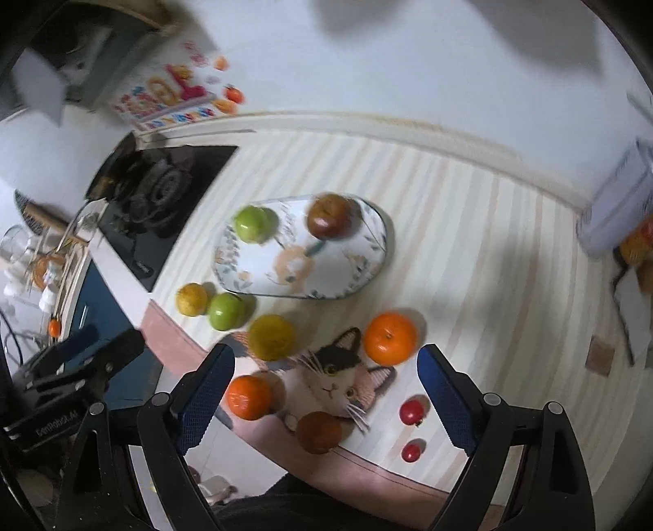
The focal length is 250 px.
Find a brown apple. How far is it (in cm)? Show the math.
Pixel: (334, 216)
Edges: (333, 193), (333, 238)
Apparent size = 238 − 193 = 45 px
True size ≈ 6.1 cm
Depth = focal length × true size / apparent size = 250 × 6.1 / 45 = 33.9 cm
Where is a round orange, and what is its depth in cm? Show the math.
Pixel: (391, 334)
Edges: (375, 362), (405, 317)
Apparent size = √((405 − 375)² + (362 − 317)²) = 54 px
True size ≈ 6.0 cm
Depth = focal length × true size / apparent size = 250 × 6.0 / 54 = 27.8 cm
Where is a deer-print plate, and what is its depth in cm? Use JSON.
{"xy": [296, 264], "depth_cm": 37.0}
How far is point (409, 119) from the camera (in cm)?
34.7
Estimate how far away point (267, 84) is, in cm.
38.5
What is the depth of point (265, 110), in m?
0.471
